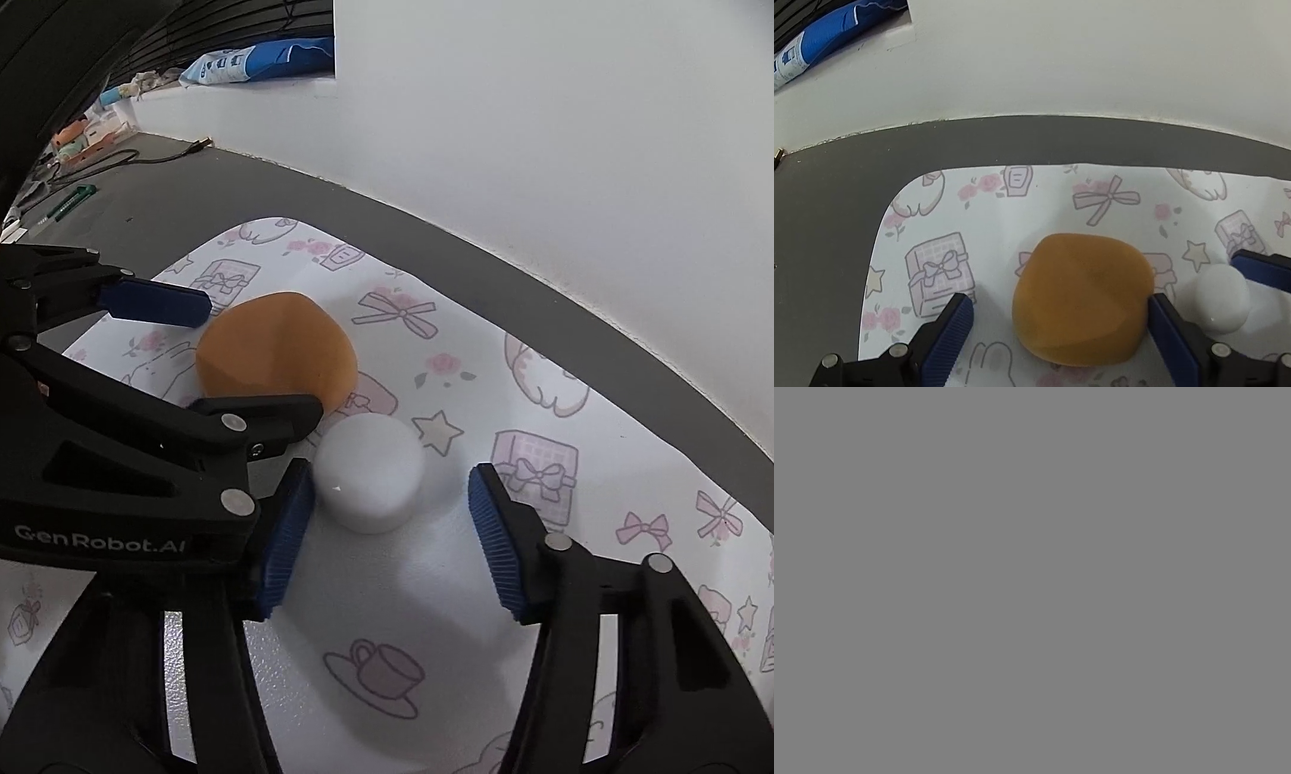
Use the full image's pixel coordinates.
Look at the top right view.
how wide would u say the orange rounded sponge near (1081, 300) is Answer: 6 centimeters.
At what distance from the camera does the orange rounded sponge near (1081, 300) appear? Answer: 10 centimeters.
